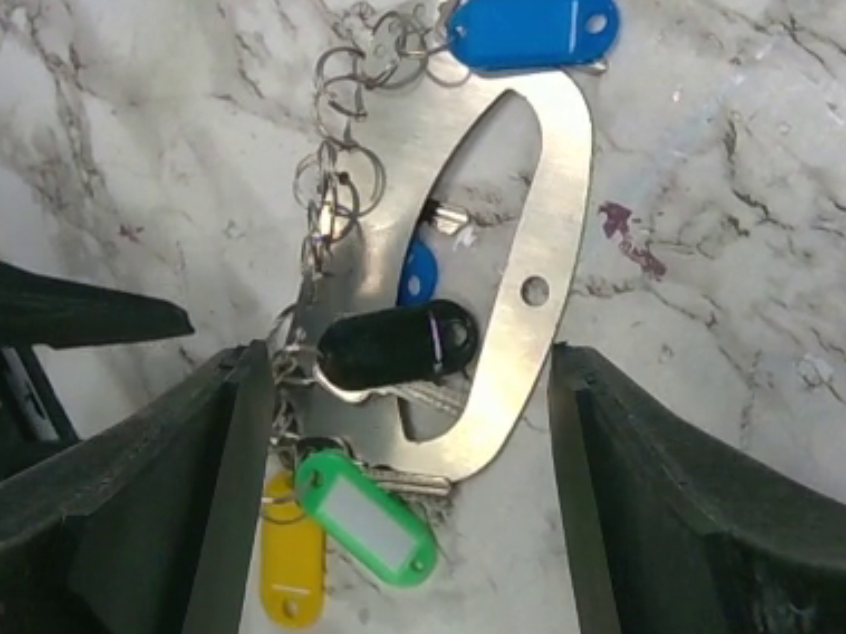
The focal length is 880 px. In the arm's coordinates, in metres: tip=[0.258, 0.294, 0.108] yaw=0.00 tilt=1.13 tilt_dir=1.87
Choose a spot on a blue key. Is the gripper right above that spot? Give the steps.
Blue key: pixel (545, 25)
Spot straight below the gripper: (613, 381)
Gap right in the image ≈ -0.010 m
Gap up in the image ≈ 0.096 m
Image right, in the arm's axes = (cos(yaw), sin(yaw)) = (cos(0.00), sin(0.00)) = (1.000, 0.000)
Image up, in the arm's axes = (-sin(yaw), cos(yaw)) = (0.000, 1.000)
Move = gap right × image right + gap up × image up = -0.010 × (1.000, 0.000) + 0.096 × (0.000, 1.000) = (-0.010, 0.096) m
Target = tip + move = (0.258, 0.294) + (-0.010, 0.096) = (0.248, 0.390) m
Distance to move = √((-0.010)² + 0.096²) = 0.097 m
Lined up (within 0.02 m)? 0.097 ≥ 0.02, so no
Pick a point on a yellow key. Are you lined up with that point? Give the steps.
Yellow key: pixel (291, 539)
Spot straight below the gripper: (613, 381)
Gap right in the image ≈ -0.107 m
Gap up in the image ≈ -0.046 m
Image right, in the arm's axes = (cos(yaw), sin(yaw)) = (cos(0.00), sin(0.00)) = (1.000, 0.000)
Image up, in the arm's axes = (-sin(yaw), cos(yaw)) = (0.000, 1.000)
Move = gap right × image right + gap up × image up = -0.107 × (1.000, 0.000) + (-0.046) × (0.000, 1.000) = (-0.107, -0.046) m
Target = tip + move = (0.258, 0.294) + (-0.107, -0.046) = (0.151, 0.248) m
Distance to move = √((-0.107)² + (-0.046)²) = 0.116 m
Lined up (within 0.02 m)? 0.116 ≥ 0.02, so no
